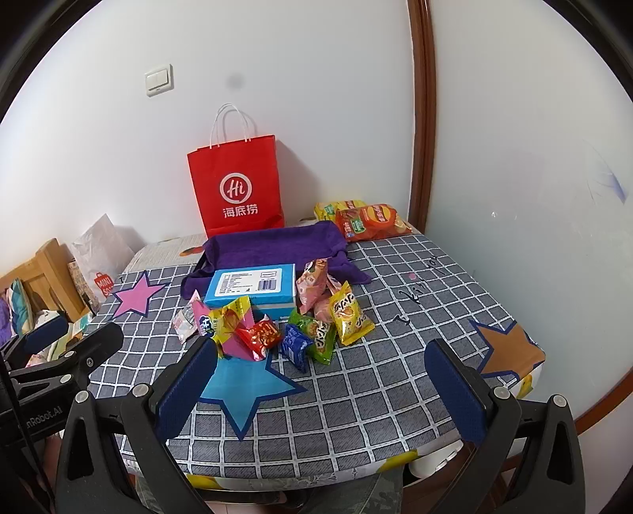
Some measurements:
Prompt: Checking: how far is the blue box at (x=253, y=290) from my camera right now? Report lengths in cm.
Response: 38.3

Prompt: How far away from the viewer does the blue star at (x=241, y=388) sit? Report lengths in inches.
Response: 11.5

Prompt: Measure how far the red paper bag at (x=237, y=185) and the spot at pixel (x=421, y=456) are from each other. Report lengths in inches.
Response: 25.9

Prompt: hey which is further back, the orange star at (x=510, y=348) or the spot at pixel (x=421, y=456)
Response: orange star at (x=510, y=348)

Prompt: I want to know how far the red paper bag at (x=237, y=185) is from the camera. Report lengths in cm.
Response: 56.8

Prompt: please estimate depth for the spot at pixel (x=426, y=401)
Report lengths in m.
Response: 0.262

